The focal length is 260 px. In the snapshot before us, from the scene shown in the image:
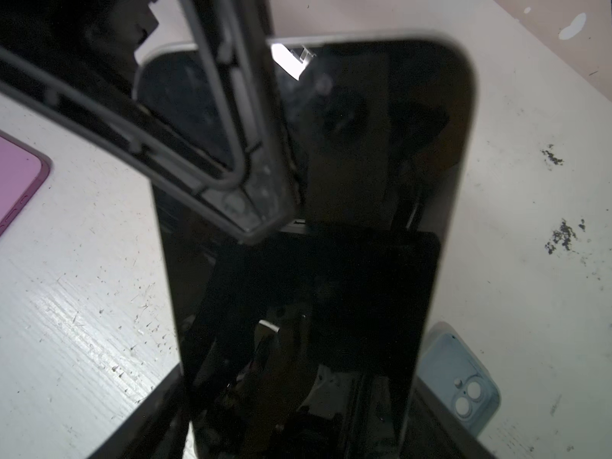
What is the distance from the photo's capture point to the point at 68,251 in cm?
19.8

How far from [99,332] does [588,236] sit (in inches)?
19.53

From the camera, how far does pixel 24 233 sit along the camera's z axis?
0.194 m

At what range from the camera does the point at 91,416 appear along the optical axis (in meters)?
0.181

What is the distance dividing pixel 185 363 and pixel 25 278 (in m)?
0.213

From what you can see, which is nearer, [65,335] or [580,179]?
[65,335]

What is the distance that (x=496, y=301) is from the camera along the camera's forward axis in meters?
0.267

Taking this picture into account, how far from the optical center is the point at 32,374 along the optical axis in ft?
0.584

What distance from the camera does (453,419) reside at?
0.070 metres

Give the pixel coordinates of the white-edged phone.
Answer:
[363,278]

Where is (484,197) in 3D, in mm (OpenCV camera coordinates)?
(193, -33, 291)

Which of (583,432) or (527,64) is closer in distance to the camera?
(583,432)

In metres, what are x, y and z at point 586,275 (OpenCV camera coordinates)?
(0.302, 0.046, 0.296)

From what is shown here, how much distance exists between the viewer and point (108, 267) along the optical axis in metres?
0.202

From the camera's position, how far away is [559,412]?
10.08 inches

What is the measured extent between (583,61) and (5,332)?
26.92 inches

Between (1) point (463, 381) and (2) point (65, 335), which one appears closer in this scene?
(2) point (65, 335)

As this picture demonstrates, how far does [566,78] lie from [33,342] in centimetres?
63.1
